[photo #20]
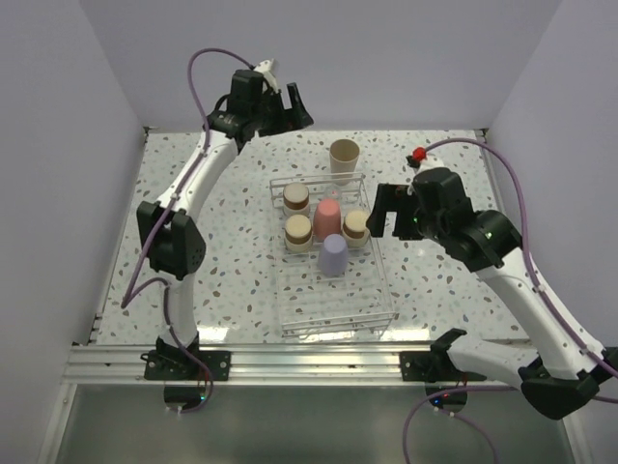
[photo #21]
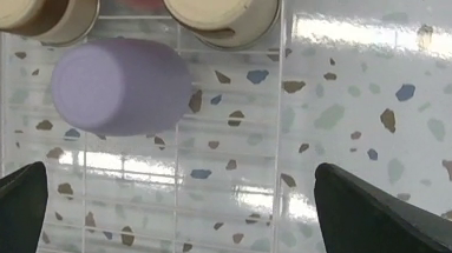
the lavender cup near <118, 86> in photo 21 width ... 6.4 cm
